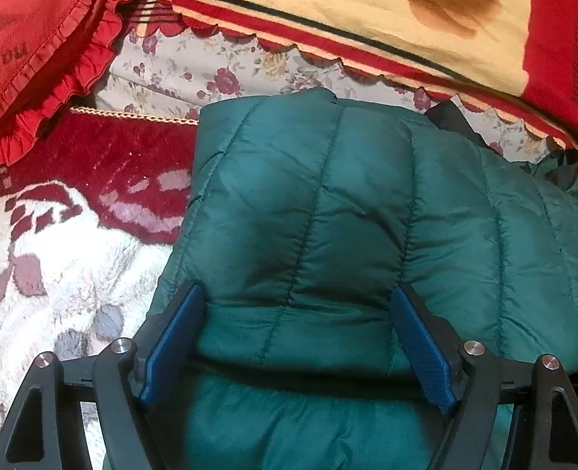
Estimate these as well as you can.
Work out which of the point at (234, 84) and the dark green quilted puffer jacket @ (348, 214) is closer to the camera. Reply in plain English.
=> The dark green quilted puffer jacket @ (348, 214) is nearer.
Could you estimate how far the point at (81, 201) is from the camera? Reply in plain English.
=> About 7.7 inches.
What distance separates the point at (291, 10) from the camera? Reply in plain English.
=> The camera is 7.6 inches from the point at (291, 10).
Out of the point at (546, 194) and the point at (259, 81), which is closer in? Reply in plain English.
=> I'd say the point at (546, 194).
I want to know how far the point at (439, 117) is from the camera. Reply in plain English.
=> About 8.1 inches from the camera.
